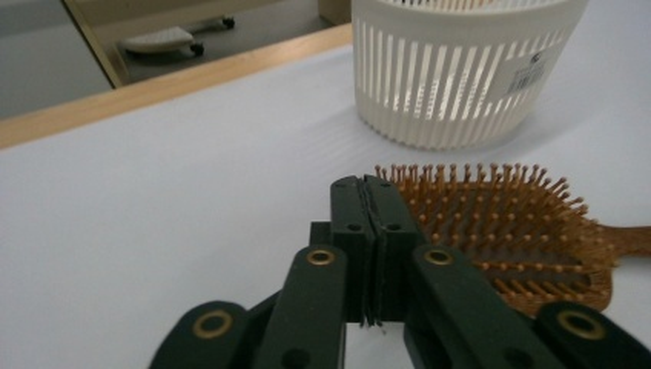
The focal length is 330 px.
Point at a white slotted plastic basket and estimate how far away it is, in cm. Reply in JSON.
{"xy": [458, 57], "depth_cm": 19.0}
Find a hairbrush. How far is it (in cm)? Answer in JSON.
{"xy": [493, 211], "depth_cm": 16.2}
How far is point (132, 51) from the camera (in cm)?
175.7
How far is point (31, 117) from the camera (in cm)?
34.7
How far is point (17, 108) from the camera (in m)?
1.10
